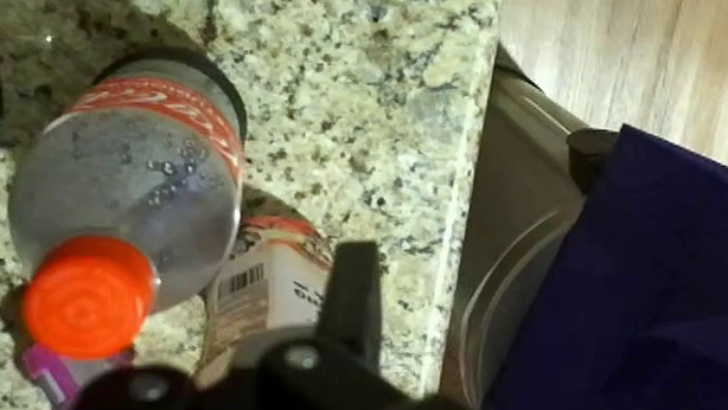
Find the distance between the point at <671, 247> and the camera. I need it in centimetres. Format: JSON
Answer: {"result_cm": 60.2}
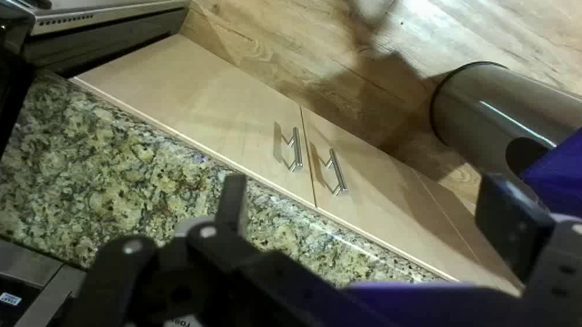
Find the distance between the point at <465, 189> and the camera. I need it in centimetres. Format: JSON
Answer: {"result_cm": 154.7}
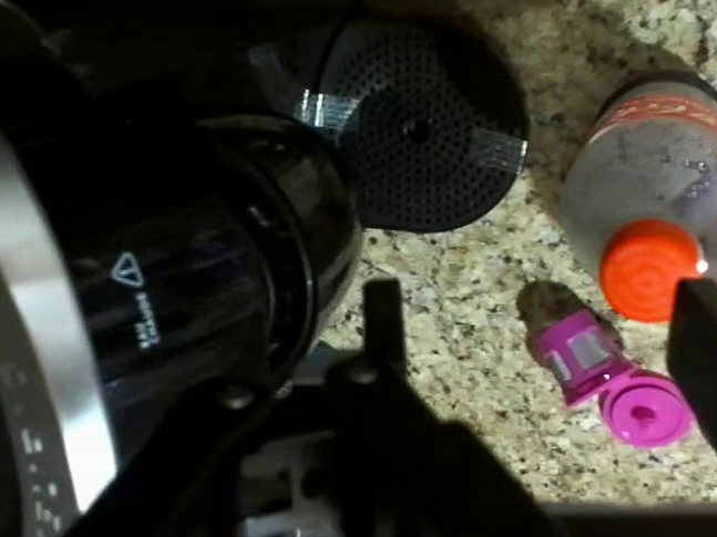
Find the distance between the point at <283, 501> and the camera. I need it in centimetres. Format: JSON
Answer: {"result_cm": 11.8}
